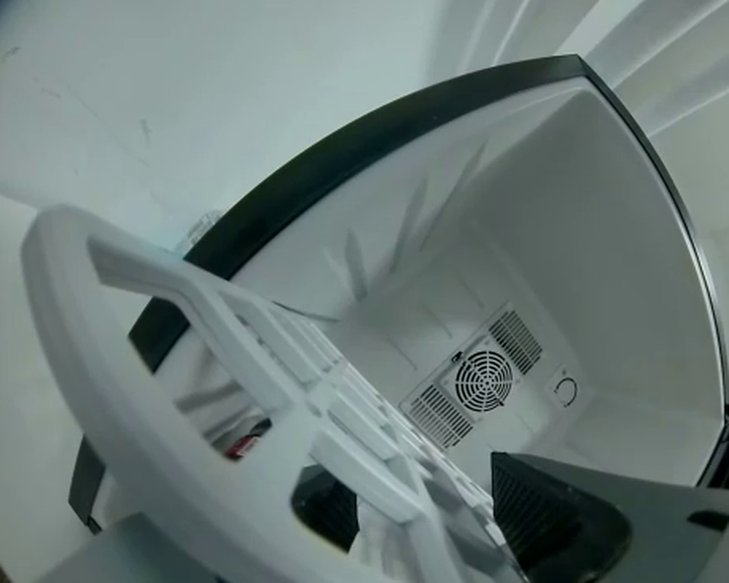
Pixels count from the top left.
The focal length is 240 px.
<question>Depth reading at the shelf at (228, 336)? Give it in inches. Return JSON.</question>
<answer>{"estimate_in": 2.1}</answer>
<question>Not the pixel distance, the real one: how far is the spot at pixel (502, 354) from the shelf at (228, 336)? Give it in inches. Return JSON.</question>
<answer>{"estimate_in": 12.0}</answer>
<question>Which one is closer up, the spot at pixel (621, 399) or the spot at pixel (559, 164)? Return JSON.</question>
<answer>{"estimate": "spot at pixel (559, 164)"}</answer>
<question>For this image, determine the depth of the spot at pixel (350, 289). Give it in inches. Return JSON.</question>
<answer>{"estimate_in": 7.2}</answer>
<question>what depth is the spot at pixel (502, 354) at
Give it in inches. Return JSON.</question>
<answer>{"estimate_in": 10.5}</answer>
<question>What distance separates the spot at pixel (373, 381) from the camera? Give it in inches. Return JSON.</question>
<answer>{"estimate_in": 10.8}</answer>
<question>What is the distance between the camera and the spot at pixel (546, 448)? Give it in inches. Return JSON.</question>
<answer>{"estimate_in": 9.4}</answer>
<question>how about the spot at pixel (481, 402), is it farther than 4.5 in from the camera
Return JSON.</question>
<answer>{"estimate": true}</answer>
